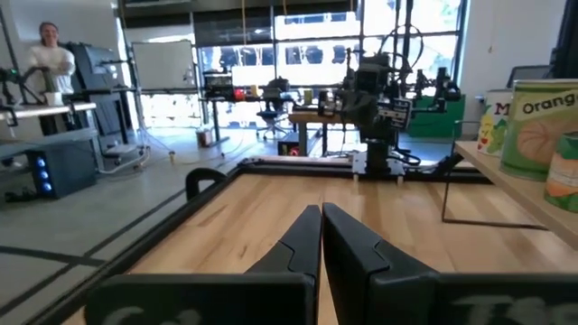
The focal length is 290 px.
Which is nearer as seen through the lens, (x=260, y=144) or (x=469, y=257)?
(x=469, y=257)

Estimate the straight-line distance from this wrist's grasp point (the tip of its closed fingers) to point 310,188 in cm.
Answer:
59.4

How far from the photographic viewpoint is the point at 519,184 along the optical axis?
29.7 cm

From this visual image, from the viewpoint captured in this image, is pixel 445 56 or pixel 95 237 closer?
pixel 95 237

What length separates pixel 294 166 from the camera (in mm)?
807

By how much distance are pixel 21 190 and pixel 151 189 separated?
4.059 ft

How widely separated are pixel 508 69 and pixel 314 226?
5.05 metres

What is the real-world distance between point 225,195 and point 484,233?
20.13 inches

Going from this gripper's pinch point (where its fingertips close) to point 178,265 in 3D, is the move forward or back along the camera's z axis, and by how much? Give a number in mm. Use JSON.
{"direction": "forward", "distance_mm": 312}

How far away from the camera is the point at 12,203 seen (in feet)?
9.00

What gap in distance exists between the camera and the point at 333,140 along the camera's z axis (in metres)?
3.27

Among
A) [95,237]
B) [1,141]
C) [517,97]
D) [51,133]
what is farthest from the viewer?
[51,133]

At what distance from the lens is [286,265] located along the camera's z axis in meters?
0.06

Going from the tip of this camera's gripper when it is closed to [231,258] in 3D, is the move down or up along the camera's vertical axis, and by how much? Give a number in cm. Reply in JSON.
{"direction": "down", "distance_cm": 12.0}

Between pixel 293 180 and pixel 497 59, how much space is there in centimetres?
453.2

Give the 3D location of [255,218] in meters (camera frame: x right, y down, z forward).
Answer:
(-0.070, 0.101, 0.559)

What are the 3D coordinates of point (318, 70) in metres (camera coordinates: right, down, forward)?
(0.405, -1.450, 4.490)

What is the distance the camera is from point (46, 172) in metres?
2.72

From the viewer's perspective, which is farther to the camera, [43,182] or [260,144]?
[260,144]

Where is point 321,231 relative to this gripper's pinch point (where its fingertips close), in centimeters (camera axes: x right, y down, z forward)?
(-0.2, -0.1, -2.8)

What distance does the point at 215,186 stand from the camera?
2.231ft

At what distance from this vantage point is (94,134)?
129.99 inches

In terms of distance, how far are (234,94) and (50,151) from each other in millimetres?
2259

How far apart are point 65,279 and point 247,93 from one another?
3123 millimetres

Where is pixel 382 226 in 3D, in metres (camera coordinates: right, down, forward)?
(0.160, 0.108, 0.516)

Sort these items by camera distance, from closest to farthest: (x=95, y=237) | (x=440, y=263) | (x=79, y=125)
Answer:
(x=440, y=263)
(x=95, y=237)
(x=79, y=125)

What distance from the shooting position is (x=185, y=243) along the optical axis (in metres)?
0.48
